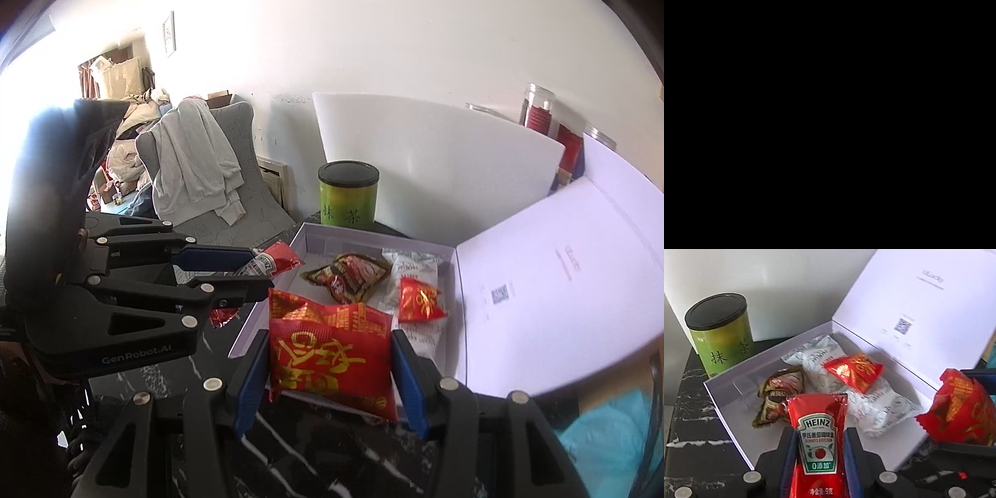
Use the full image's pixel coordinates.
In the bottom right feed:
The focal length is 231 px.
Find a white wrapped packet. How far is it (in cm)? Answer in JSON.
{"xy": [872, 407], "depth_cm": 26.3}
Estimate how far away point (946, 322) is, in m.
0.26
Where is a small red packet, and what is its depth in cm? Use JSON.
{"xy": [854, 369], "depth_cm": 27.8}
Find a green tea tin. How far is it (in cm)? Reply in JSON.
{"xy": [721, 333], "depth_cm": 25.7}
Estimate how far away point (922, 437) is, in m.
0.27
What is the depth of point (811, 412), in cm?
12.6
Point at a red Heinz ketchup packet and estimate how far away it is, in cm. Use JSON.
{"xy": [818, 453], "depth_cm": 11.6}
